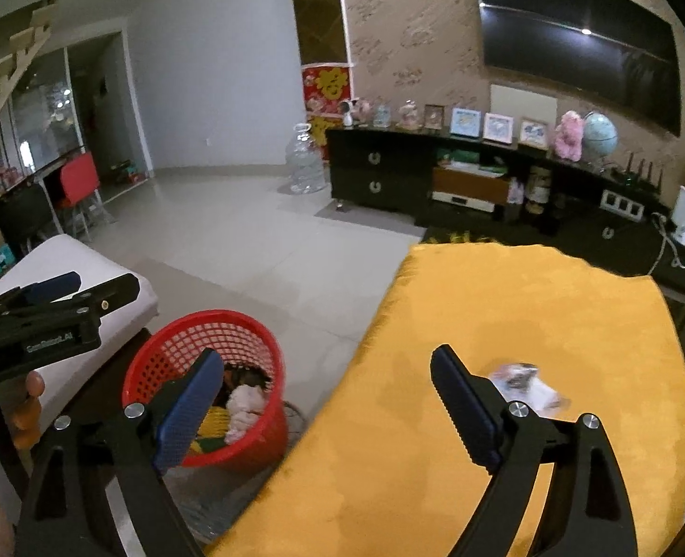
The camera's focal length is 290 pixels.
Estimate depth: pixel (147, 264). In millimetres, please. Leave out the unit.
1251
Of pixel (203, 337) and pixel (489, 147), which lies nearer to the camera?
pixel (203, 337)
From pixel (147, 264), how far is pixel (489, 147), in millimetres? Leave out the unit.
1664
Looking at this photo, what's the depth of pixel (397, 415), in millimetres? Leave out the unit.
250
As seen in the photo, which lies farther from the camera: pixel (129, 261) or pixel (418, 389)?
pixel (129, 261)
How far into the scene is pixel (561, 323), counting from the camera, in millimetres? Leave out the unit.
312
